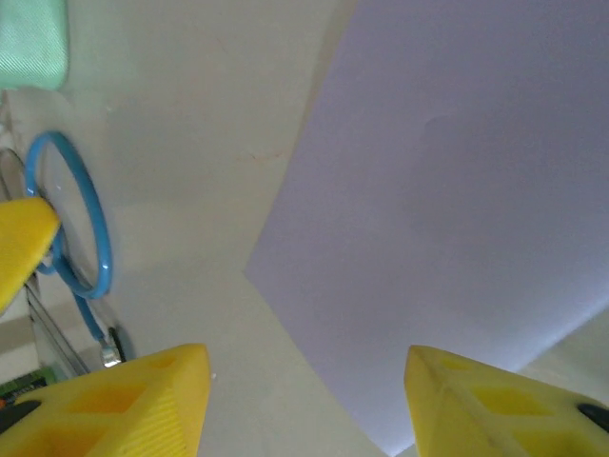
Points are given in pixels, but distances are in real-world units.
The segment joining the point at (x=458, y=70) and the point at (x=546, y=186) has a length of 3.6 centimeters.
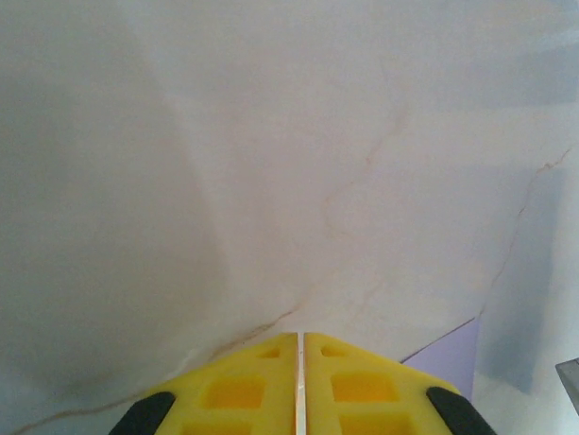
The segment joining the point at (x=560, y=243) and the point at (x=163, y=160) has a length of 27.3 centimeters.
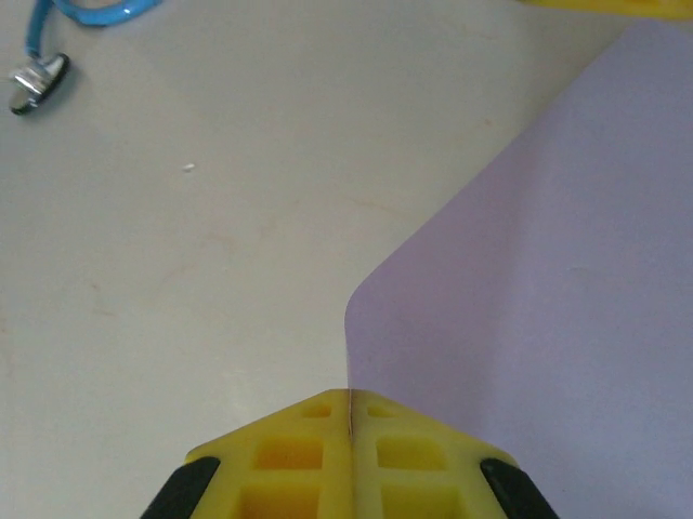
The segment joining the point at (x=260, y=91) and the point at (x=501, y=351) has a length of 15.6 centimeters.
